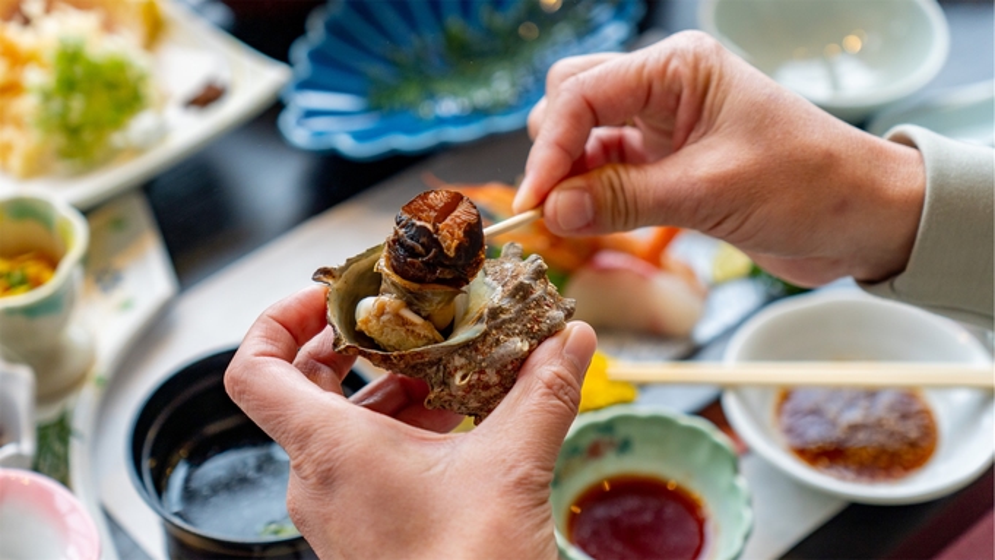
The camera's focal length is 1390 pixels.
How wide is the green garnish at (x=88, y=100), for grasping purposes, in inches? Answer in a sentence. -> The real-world width of the green garnish at (x=88, y=100) is close to 1.7 inches.
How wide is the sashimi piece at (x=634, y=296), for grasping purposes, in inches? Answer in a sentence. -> The real-world width of the sashimi piece at (x=634, y=296) is close to 1.3 inches.
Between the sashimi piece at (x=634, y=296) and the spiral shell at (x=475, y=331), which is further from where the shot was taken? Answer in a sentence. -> Of the spiral shell at (x=475, y=331) and the sashimi piece at (x=634, y=296), the more remote from the camera is the sashimi piece.
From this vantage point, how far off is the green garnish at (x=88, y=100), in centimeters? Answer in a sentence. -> The z-distance from the camera to the green garnish at (x=88, y=100) is 69.8 centimeters.
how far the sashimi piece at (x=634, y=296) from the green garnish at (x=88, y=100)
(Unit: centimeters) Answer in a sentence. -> The green garnish at (x=88, y=100) lies at a distance from the sashimi piece at (x=634, y=296) of about 29.1 centimeters.
